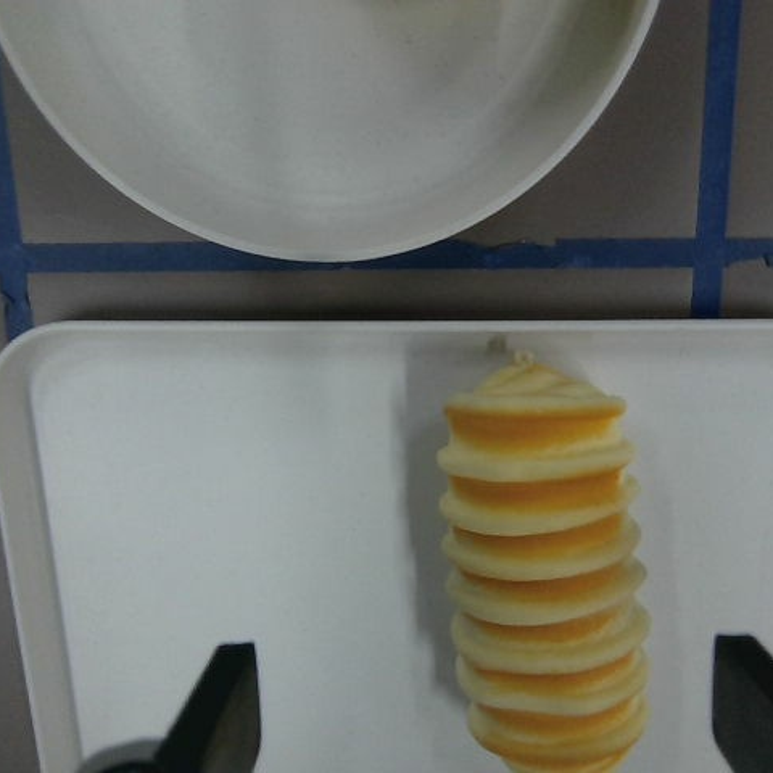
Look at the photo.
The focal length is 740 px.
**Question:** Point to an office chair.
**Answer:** I can't find the office chair in this picture.

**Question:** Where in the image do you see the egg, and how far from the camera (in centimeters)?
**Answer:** I'd need a view that shows the egg, and this one doesn't.

**Question:** Give the lateral move that would center the gripper on the white tray at (231,485). Round it.
**Answer:** 8cm to the left

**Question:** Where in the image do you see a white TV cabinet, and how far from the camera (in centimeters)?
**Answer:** This photo doesn't show any white TV cabinet.

